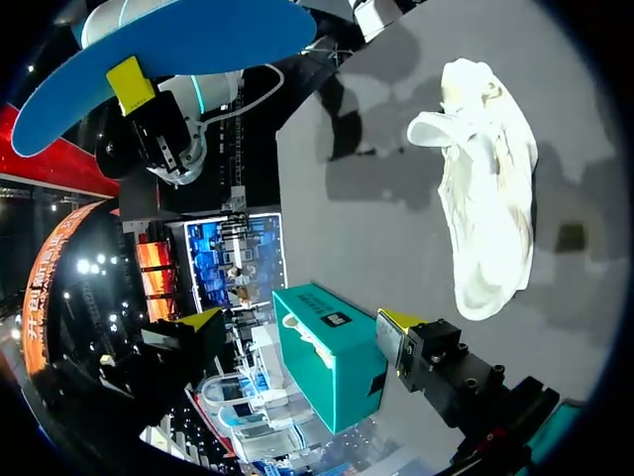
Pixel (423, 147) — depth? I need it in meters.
0.27 meters
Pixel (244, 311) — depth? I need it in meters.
6.01 meters
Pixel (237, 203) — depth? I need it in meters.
2.23 meters
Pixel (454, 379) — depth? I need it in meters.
0.04 meters
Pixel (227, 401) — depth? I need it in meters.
4.43 meters
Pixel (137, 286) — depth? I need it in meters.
4.58 meters
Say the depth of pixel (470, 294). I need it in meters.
0.14 meters
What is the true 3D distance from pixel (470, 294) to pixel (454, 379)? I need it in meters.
0.14 meters
